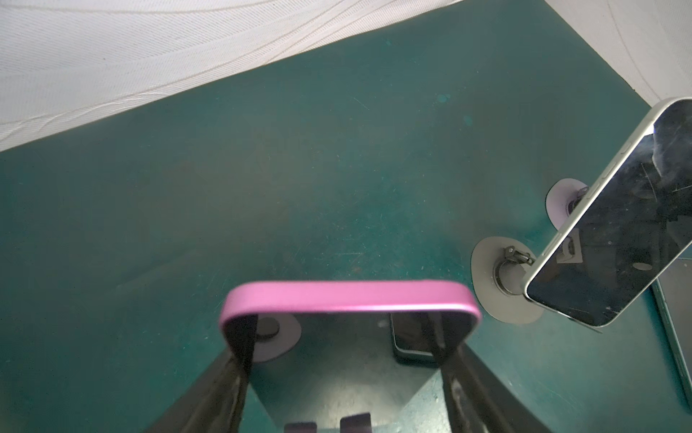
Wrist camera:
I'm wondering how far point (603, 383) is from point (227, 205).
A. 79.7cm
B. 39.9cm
B
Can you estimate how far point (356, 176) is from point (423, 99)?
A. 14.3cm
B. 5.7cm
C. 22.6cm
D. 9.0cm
A
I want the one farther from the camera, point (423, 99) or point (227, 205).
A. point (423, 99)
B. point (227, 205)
A
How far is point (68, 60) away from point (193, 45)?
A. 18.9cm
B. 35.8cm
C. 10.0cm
C
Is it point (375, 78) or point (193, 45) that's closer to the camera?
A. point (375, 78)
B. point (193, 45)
B
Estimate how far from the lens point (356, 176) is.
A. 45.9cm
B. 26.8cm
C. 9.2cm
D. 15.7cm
B
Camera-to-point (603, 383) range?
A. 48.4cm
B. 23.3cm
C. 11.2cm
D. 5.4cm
B
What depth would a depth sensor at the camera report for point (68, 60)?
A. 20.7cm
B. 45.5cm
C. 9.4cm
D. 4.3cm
A
